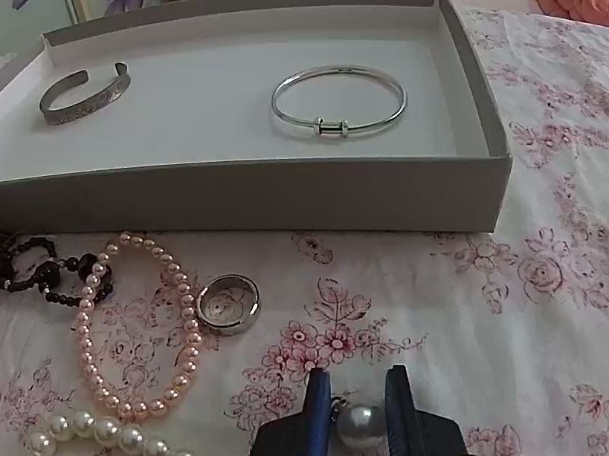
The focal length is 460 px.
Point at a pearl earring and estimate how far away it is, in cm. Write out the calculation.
Pixel: (360, 425)
Opposite edges: (359, 403), (361, 449)
Size in the image = sqrt((361 - 359)**2 + (449 - 403)**2) = 46 px
Actual size ~ 1.3 cm
Distance = focal length * actual size / size in the image = 460 * 1.3 / 46 = 13.0 cm
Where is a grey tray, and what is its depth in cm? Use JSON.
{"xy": [211, 212], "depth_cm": 16.1}
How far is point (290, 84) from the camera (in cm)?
24.2
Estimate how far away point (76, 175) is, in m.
0.14
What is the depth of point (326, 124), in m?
0.21
